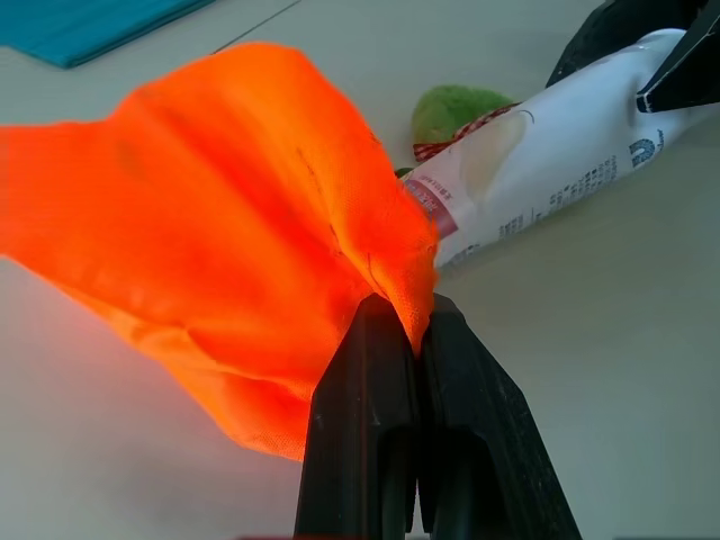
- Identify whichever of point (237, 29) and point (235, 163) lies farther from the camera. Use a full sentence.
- Ranking point (237, 29) and point (235, 163) by depth, the farther comes out as point (237, 29).
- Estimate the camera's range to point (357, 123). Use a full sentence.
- Relative to the camera, point (357, 123) sits at a depth of 10 centimetres.
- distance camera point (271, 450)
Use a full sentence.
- Relative to the camera, point (271, 450) sits at a depth of 12 centimetres.
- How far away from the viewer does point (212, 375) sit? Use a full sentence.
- Point (212, 375) appears at a camera distance of 12 centimetres.
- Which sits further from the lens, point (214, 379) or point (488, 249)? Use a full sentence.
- Between point (214, 379) and point (488, 249), the one that lies farther from the camera is point (488, 249).
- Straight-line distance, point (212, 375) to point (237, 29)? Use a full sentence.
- The actual distance between point (212, 375) and point (237, 29) is close to 29 centimetres.
